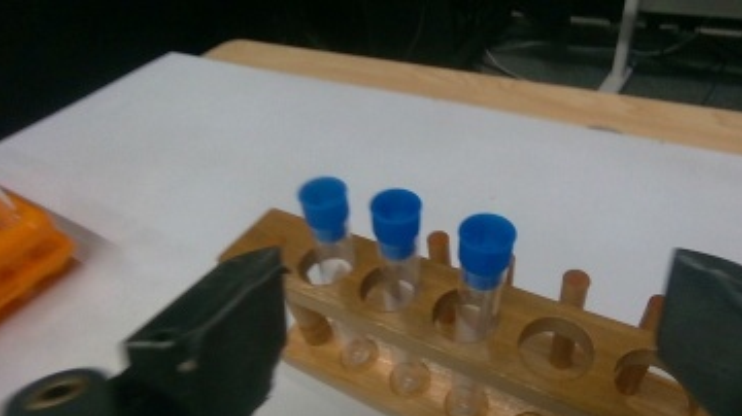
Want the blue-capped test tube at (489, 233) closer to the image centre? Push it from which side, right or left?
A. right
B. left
A

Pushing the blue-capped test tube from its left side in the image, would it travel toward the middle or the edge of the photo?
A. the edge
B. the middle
A

